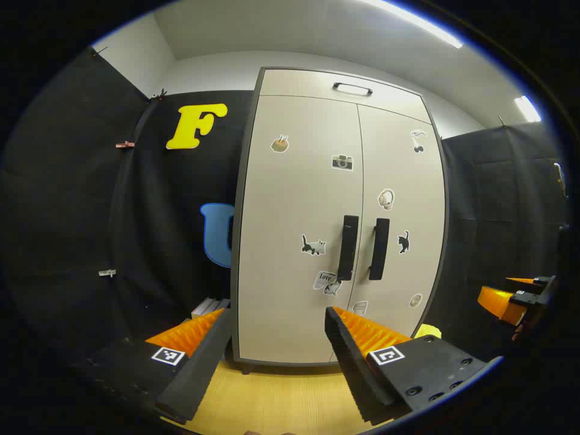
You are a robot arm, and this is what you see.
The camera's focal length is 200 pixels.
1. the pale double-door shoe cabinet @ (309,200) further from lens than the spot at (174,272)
No
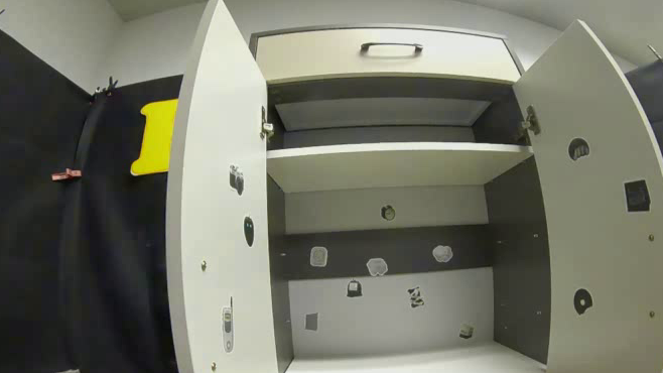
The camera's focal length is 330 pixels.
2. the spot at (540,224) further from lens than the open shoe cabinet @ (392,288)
No
